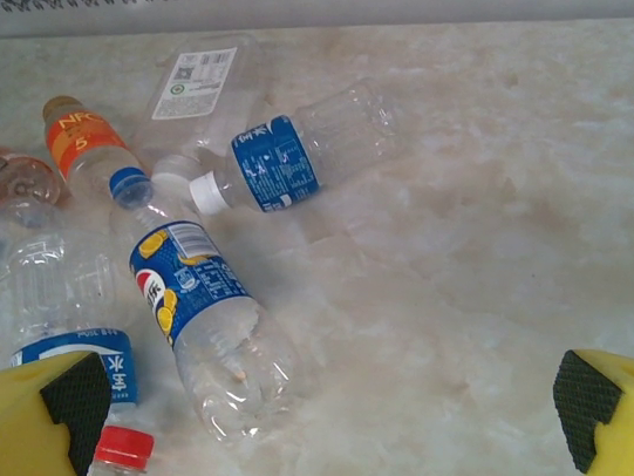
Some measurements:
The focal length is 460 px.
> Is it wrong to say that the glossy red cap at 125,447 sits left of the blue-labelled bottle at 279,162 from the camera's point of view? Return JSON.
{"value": "no"}
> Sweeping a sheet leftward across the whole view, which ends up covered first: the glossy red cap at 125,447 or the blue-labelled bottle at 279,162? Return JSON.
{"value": "the blue-labelled bottle"}
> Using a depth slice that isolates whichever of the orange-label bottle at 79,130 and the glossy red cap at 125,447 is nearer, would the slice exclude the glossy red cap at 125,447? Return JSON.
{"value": "no"}
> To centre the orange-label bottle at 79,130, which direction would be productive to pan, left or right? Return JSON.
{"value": "left"}
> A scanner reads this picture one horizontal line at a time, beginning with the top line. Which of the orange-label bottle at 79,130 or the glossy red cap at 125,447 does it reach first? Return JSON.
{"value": "the orange-label bottle"}
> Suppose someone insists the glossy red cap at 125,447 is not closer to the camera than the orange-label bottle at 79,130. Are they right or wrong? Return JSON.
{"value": "wrong"}
